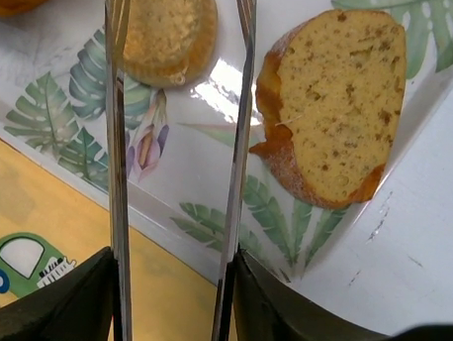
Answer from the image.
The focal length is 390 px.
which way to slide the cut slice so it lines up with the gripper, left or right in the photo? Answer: left
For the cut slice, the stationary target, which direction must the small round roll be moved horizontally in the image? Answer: right
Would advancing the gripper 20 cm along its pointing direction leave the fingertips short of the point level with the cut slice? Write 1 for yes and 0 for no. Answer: 0
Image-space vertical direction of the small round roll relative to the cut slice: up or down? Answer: up
